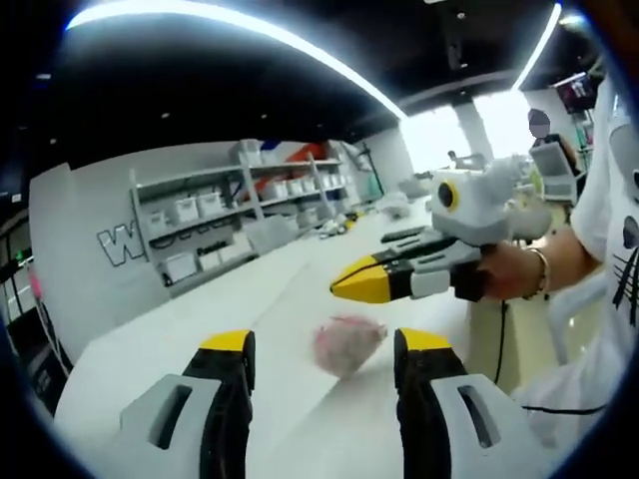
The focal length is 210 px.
At what distance from the camera does the spot at (239, 259) appear in m?
Answer: 2.48m
How much is the distance from the spot at (372, 107) to the spot at (316, 187) in m?
Answer: 2.34m
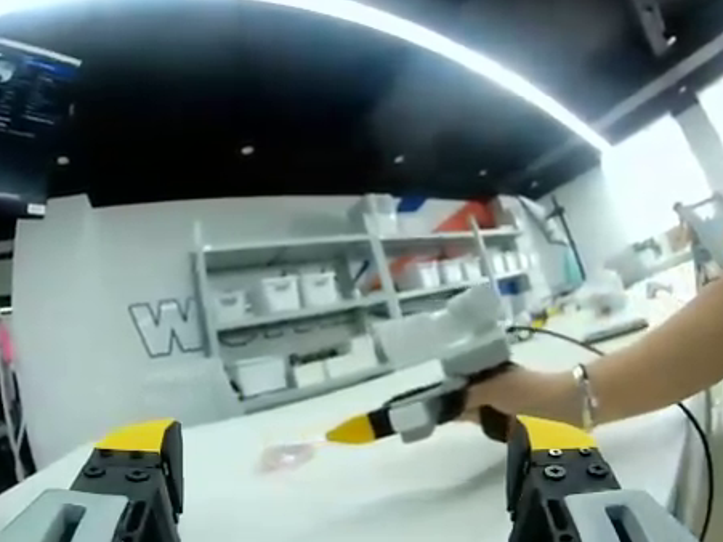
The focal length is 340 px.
At what distance from the camera does the resealable bag located at (289, 456) appear in m?
Answer: 0.46m
How much is the distance from the spot at (281, 271) to the resealable bag located at (289, 456) in m?
Answer: 2.67m
